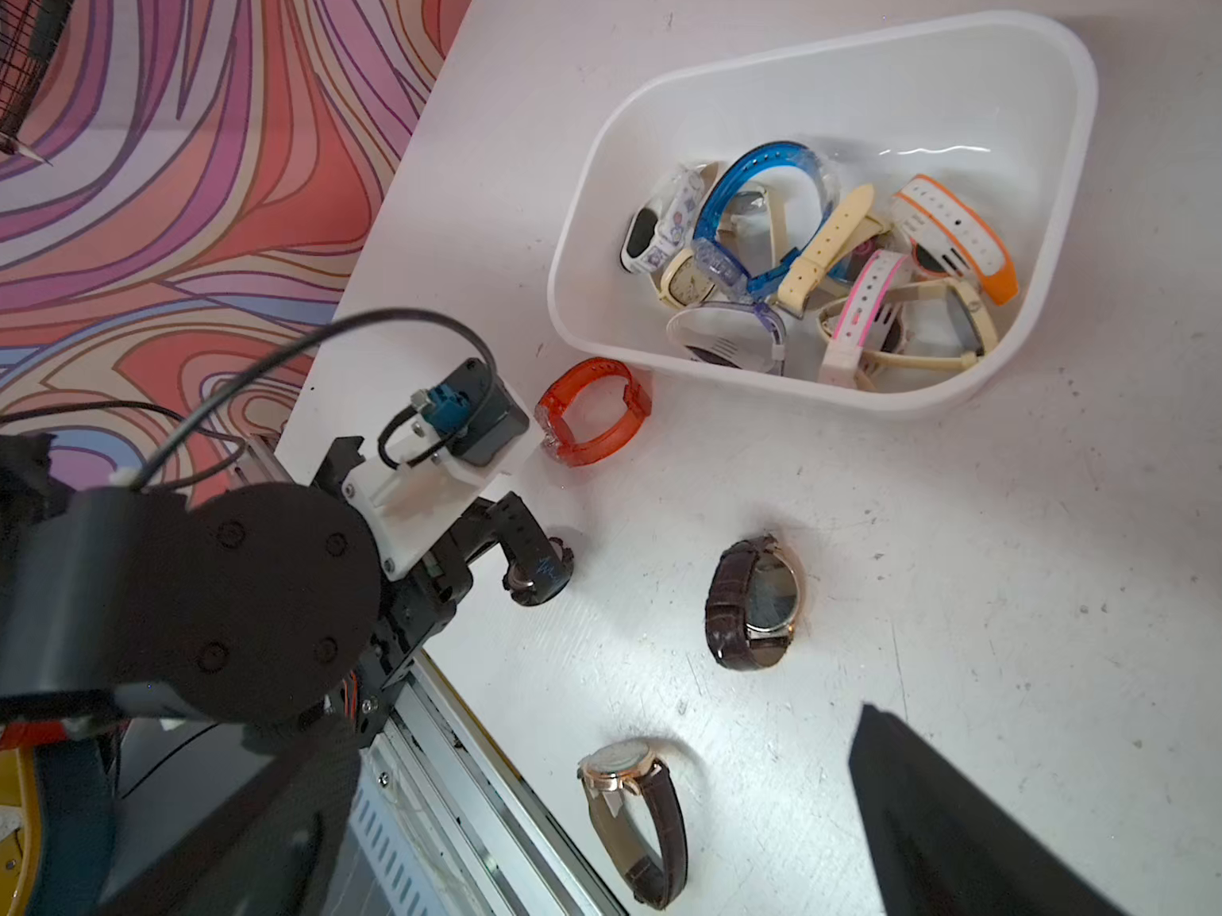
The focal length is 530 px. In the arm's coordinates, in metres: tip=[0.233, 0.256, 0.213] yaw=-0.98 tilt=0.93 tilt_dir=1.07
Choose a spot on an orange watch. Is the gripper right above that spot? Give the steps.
Orange watch: pixel (576, 454)
Spot straight below the gripper: (837, 674)
Offset right in the picture: about -0.146 m
Offset up in the picture: about 0.122 m
Picture right, in the arm's axes = (cos(yaw), sin(yaw)) = (cos(-0.98), sin(-0.98)) = (0.557, -0.830)
Picture up, in the arm's axes = (-sin(yaw), cos(yaw)) = (0.830, 0.557)
Move = offset right * picture right + offset up * picture up = -0.146 * (0.557, -0.830) + 0.122 * (0.830, 0.557) = (0.020, 0.189) m
Goal = tip + move = (0.233, 0.256) + (0.020, 0.189) = (0.253, 0.445) m
Length of the move = sqrt(0.020^2 + 0.189^2) = 0.190 m
Lined up (within 0.02 m)? 0.190 >= 0.02, so no
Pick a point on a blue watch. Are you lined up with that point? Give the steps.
Blue watch: pixel (718, 263)
Spot straight below the gripper: (837, 674)
Offset right in the picture: about -0.031 m
Offset up in the picture: about 0.203 m
Picture right, in the arm's axes = (cos(yaw), sin(yaw)) = (cos(-0.98), sin(-0.98)) = (0.557, -0.830)
Picture up, in the arm's axes = (-sin(yaw), cos(yaw)) = (0.830, 0.557)
Move = offset right * picture right + offset up * picture up = -0.031 * (0.557, -0.830) + 0.203 * (0.830, 0.557) = (0.151, 0.139) m
Goal = tip + move = (0.233, 0.256) + (0.151, 0.139) = (0.384, 0.395) m
Length of the move = sqrt(0.151^2 + 0.139^2) = 0.205 m
Lined up (within 0.02 m)? 0.205 >= 0.02, so no
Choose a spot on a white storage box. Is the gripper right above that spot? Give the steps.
White storage box: pixel (962, 100)
Spot straight below the gripper: (837, 674)
Offset right in the picture: about 0.094 m
Offset up in the picture: about 0.246 m
Picture right, in the arm's axes = (cos(yaw), sin(yaw)) = (cos(-0.98), sin(-0.98)) = (0.557, -0.830)
Picture up, in the arm's axes = (-sin(yaw), cos(yaw)) = (0.830, 0.557)
Move = offset right * picture right + offset up * picture up = 0.094 * (0.557, -0.830) + 0.246 * (0.830, 0.557) = (0.257, 0.059) m
Goal = tip + move = (0.233, 0.256) + (0.257, 0.059) = (0.490, 0.315) m
Length of the move = sqrt(0.257^2 + 0.059^2) = 0.264 m
Lined up (within 0.02 m)? 0.264 >= 0.02, so no
